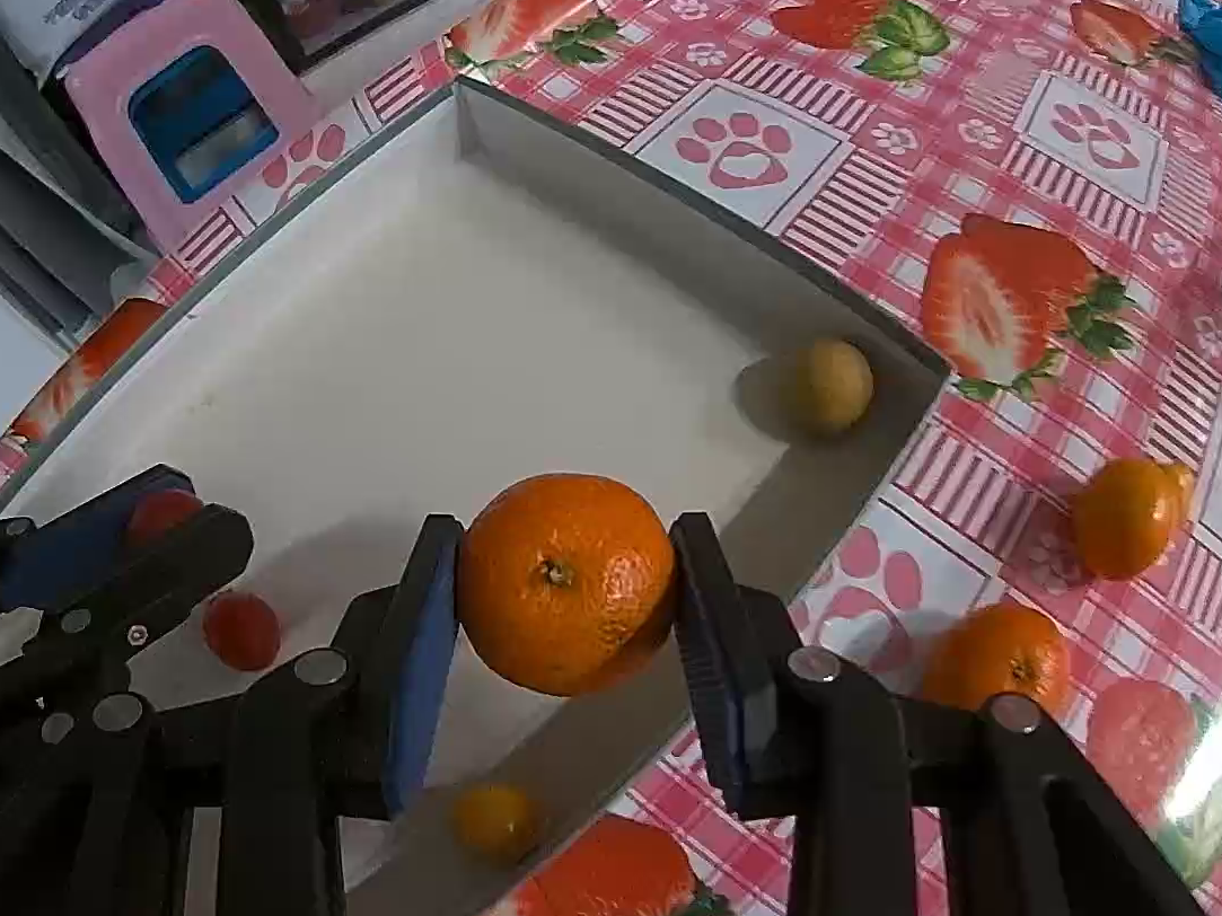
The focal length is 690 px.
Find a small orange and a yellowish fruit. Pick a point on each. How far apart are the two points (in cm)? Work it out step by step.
Small orange: at (1003, 646), depth: about 12.6 cm
Yellowish fruit: at (834, 381), depth: about 17.7 cm
Difference in the image plane: about 6.6 cm
Depth difference = 17.7 - 12.6 = 5.1 cm
Distance = sqrt(difference in the image plane^2 + depth difference^2) = sqrt(6.6^2 + 5.1^2) = 8.3 cm
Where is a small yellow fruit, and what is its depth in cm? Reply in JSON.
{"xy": [495, 815], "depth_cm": 13.7}
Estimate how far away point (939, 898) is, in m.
0.119
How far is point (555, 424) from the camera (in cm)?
20.9
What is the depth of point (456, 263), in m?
0.249
